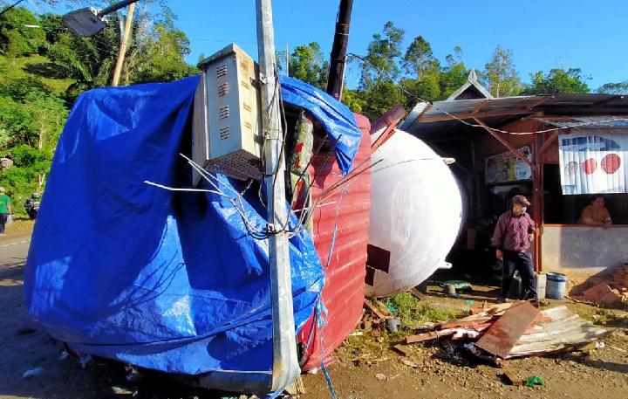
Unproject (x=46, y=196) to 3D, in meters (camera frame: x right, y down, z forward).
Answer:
(-2.45, -0.02, 3.64)

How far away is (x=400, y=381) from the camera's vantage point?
4012 mm

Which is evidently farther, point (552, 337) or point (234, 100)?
point (552, 337)

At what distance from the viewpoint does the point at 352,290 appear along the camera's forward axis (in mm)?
4484

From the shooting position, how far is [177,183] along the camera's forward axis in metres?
3.08

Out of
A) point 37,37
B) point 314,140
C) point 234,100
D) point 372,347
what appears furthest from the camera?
point 37,37

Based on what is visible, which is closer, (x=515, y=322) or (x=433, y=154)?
(x=515, y=322)

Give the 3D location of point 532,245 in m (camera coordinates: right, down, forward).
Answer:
(4.42, 0.93, 8.02)

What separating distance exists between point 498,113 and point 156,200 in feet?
24.1

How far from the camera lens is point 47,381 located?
152 inches

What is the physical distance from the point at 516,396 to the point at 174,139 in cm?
384

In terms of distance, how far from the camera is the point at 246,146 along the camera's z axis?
238 cm

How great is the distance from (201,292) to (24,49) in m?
46.4

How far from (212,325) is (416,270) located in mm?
3837

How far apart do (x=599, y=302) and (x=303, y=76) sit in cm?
2974

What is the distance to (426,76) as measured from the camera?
37781mm

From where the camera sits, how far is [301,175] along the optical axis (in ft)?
10.2

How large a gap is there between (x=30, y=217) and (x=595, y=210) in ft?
61.5

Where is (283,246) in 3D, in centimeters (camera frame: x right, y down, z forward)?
(-20, 30, 253)

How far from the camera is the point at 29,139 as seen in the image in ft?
68.3

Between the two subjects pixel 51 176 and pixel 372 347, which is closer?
pixel 51 176

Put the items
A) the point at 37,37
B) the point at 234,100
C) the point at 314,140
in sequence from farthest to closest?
the point at 37,37
the point at 314,140
the point at 234,100

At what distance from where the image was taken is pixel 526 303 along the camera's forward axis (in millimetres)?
5457
